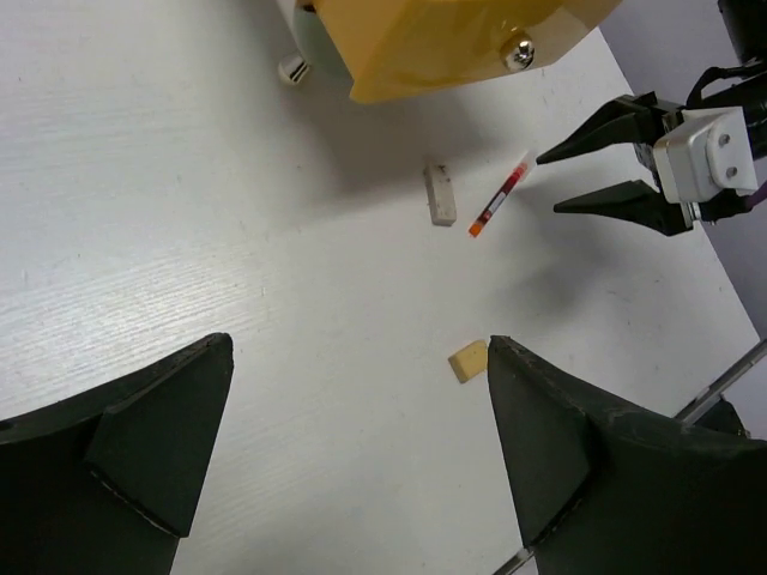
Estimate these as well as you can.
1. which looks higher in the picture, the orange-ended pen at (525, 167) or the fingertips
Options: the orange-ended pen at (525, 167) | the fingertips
the orange-ended pen at (525, 167)
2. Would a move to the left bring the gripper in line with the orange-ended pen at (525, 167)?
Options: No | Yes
No
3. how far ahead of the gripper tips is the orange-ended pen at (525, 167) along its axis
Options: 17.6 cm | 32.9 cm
32.9 cm
